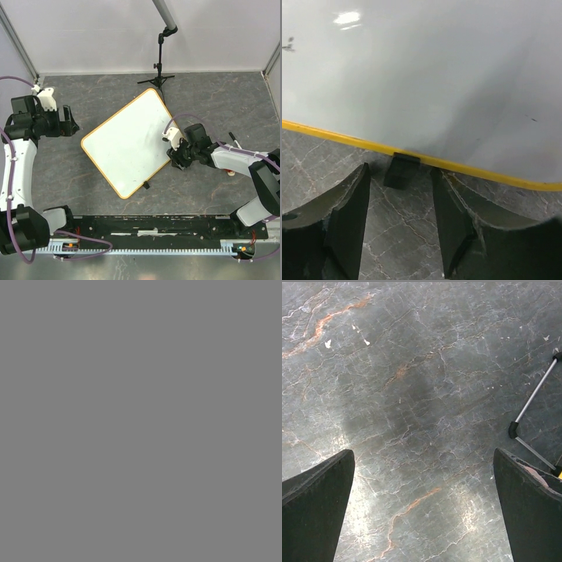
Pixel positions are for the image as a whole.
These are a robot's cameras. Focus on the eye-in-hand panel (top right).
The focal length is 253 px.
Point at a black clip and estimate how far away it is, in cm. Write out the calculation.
Pixel: (401, 169)
Endpoints: (389, 166), (413, 177)
Size in pixels = √((413 - 389)² + (177 - 166)²) = 26 px
Real size ≈ 1.5 cm
Depth = focal length · real size / size in pixels = 253 · 1.5 / 26 = 14.6 cm
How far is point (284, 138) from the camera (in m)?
0.15
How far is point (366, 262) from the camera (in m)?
0.17
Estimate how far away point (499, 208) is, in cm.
8.3
